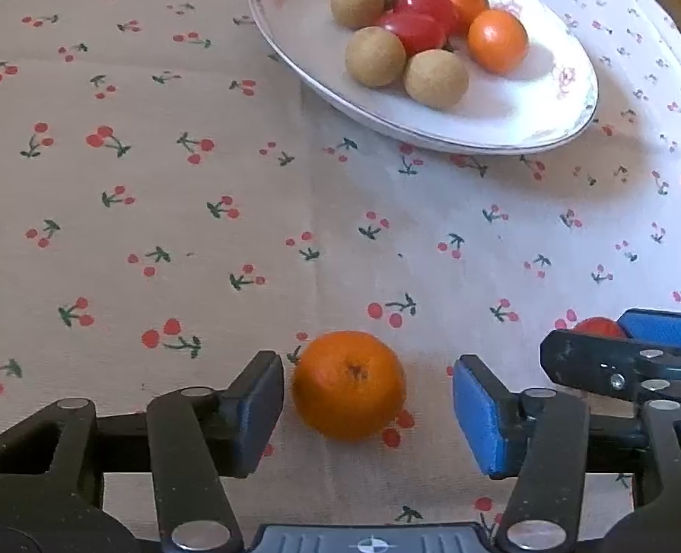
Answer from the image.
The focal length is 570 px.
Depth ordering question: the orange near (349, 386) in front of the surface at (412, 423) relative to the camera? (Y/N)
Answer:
Y.
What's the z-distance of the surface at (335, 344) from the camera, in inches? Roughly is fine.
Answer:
Around 6 in.
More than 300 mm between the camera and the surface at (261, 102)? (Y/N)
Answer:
N.
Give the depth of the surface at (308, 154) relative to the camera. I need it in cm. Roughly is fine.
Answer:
Around 24 cm.
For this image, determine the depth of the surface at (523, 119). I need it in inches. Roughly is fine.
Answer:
Around 11 in.
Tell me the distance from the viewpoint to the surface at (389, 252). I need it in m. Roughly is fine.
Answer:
Around 0.22 m.
